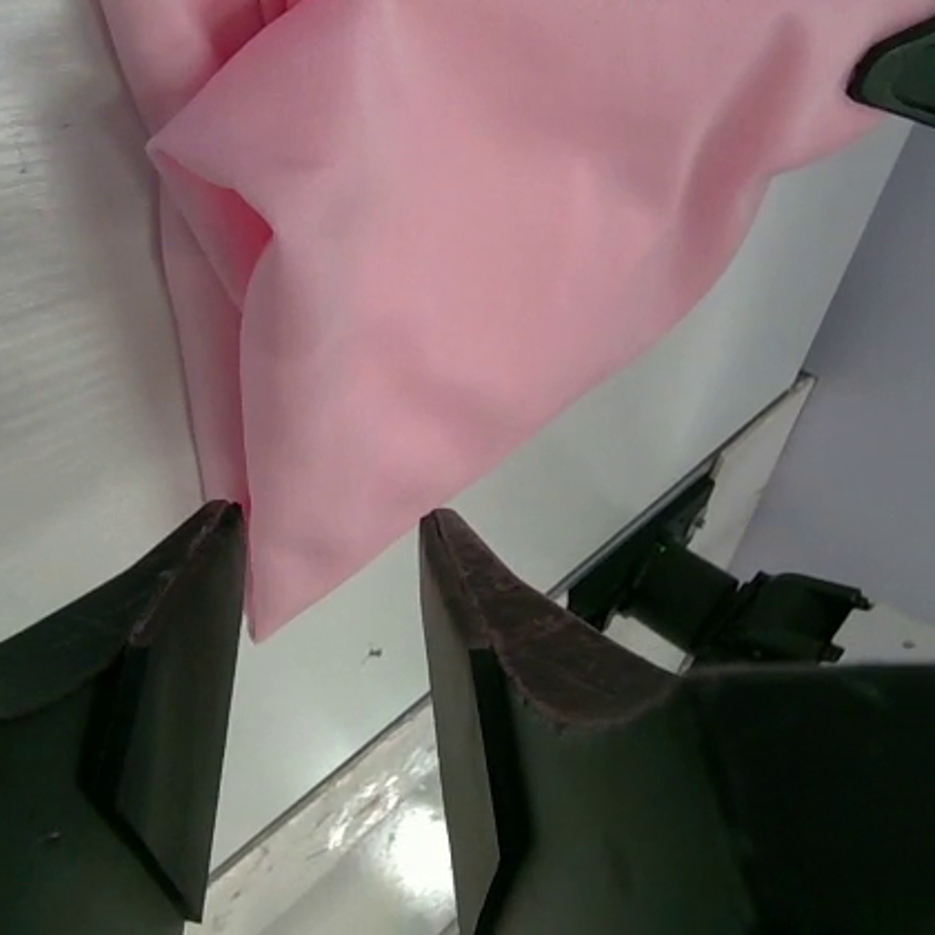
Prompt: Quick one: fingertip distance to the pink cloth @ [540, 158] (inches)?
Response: 4.3in.

